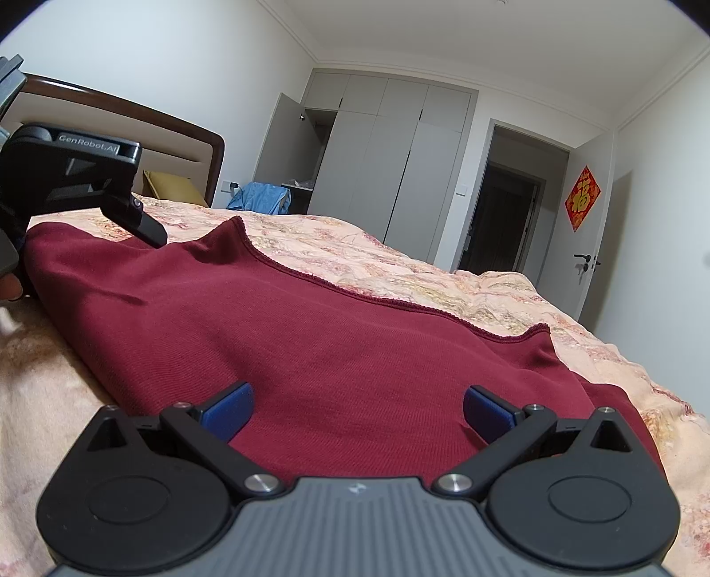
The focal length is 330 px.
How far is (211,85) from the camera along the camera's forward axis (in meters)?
1.914

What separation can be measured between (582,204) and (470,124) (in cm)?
126.7

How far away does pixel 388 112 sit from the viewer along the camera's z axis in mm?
2774

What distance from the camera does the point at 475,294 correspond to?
758 millimetres

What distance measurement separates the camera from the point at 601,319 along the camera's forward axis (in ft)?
6.575

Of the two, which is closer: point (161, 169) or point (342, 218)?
point (161, 169)

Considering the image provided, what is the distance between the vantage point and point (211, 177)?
6.904 ft

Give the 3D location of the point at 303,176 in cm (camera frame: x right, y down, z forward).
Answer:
(-65.3, -154.2, 359.7)

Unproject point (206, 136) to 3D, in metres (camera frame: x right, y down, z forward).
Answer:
(-1.082, -1.222, 1.915)

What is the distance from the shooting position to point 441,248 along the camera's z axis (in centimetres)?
287.9

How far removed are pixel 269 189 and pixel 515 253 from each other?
3.202 metres

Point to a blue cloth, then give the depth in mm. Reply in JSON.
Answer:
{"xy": [262, 197], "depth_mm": 2708}

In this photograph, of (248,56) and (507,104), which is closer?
(248,56)

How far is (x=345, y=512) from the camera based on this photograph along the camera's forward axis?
0.051 metres

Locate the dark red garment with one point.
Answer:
(289, 328)

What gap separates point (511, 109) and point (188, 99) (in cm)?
275.4

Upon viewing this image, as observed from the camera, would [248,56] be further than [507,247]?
No

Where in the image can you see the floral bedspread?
(400, 262)

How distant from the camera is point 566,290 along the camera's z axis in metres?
2.083

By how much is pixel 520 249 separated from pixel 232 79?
388.0cm

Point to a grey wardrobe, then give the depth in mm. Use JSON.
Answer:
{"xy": [400, 168], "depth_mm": 2838}

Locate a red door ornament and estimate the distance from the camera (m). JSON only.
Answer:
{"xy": [582, 197], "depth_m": 2.028}
